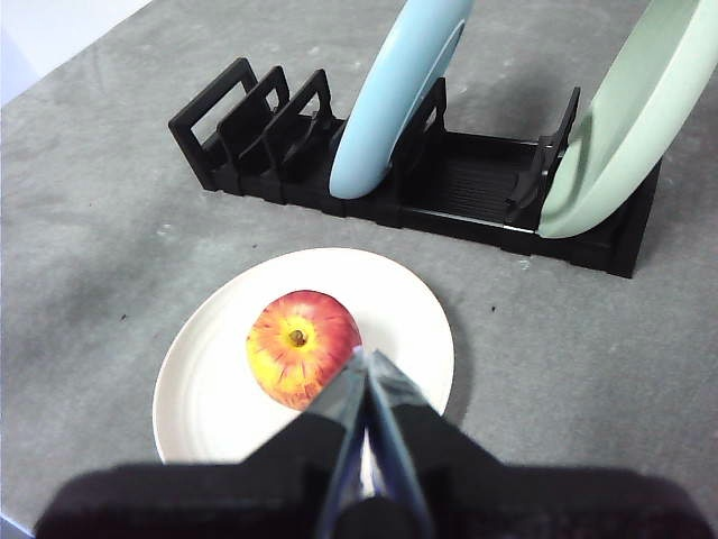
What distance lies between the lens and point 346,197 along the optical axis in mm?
390

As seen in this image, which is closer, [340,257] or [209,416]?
[209,416]

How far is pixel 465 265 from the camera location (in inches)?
15.32

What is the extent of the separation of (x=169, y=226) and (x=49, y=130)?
0.31 m

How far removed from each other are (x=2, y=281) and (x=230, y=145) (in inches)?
9.95

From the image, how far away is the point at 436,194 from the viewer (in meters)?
0.44

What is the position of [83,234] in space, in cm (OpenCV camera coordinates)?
(-28.1, -3.4, 50.2)

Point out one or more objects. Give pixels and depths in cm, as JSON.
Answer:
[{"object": "apple", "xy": [301, 343], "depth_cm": 29.6}, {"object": "blue plate", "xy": [398, 94], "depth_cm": 30.6}, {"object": "rack", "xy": [471, 185], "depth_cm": 43.7}]

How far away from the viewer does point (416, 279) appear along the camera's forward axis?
357mm

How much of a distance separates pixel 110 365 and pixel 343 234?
21.0cm

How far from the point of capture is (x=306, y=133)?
0.50 m

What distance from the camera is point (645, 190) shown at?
300 mm

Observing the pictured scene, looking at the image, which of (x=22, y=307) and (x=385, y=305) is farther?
(x=22, y=307)

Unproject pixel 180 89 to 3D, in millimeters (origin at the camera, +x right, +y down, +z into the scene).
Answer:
(-246, -234, 666)

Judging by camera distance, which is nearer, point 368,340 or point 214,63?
point 368,340

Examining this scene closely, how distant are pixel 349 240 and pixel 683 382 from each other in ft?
0.84

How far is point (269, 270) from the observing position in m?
0.39

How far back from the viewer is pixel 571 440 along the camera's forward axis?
0.29 meters
